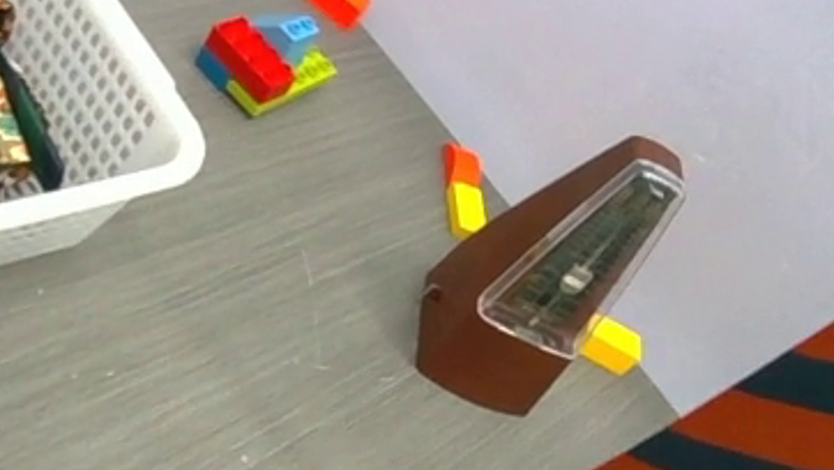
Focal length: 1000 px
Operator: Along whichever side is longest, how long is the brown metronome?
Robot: 7.8 inches
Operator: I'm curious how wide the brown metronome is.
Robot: 3.8 inches
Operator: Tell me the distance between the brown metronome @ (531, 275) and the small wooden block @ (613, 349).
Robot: 7.1 inches
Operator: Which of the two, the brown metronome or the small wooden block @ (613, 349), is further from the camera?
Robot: the small wooden block
